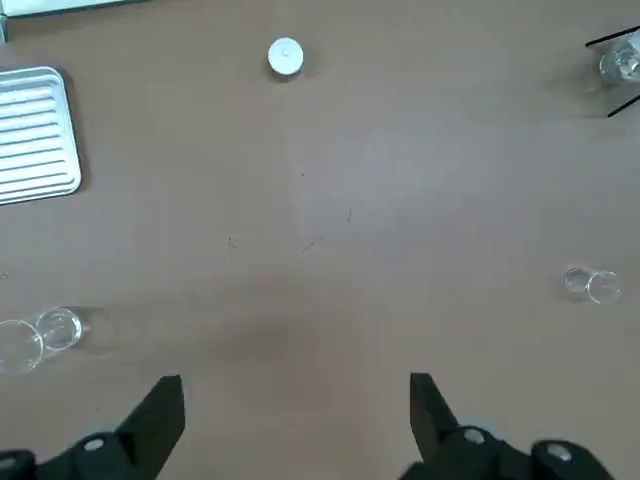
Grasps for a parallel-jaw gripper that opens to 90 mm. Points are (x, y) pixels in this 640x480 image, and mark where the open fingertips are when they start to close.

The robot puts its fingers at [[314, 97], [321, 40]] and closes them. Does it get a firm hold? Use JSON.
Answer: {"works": false, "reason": "misses"}

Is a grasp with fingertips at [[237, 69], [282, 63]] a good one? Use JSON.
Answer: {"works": false, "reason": "finger_hits_object"}

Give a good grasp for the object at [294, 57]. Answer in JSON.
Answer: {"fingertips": [[265, 67], [309, 58]]}

